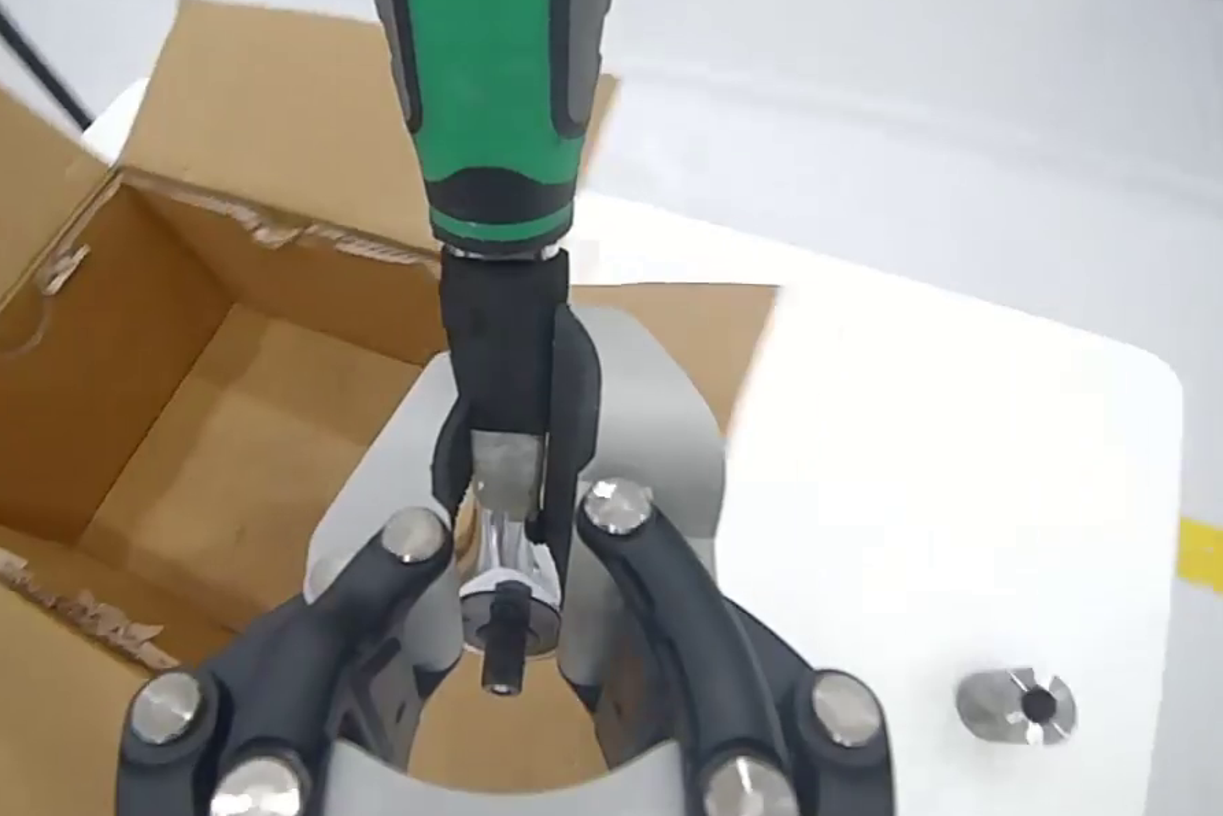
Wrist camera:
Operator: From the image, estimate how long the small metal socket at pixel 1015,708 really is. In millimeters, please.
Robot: About 58 mm.
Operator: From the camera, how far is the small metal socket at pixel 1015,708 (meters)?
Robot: Its depth is about 0.323 m.
